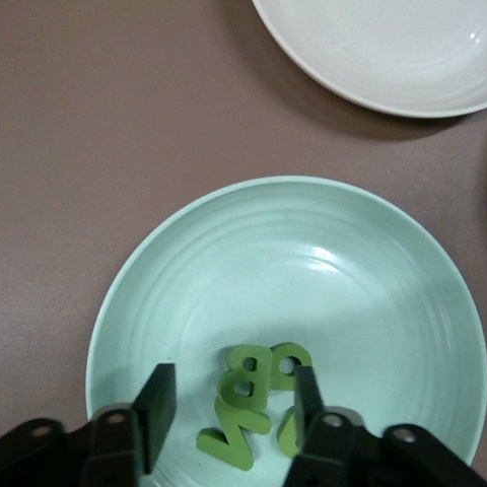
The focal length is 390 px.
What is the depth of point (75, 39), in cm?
21.9
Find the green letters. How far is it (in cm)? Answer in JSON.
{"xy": [253, 398], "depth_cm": 20.2}
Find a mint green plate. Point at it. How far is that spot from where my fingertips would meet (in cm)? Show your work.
Where the fingertips would meet: at (234, 396), depth ≈ 16.4 cm
Mint green plate: at (357, 264), depth ≈ 21.7 cm
Forward = object depth − fingertip depth = 21.7 − 16.4 = 5.3 cm
Right of the fingertips ≈ 6.5 cm
Down from the fingertips ≈ -5.3 cm
Distance = √(forward² + right² + down²) = √(5.3² + 6.5² + (-5.3)²) = 9.9 cm
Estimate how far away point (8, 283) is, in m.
0.209
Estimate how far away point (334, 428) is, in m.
0.111
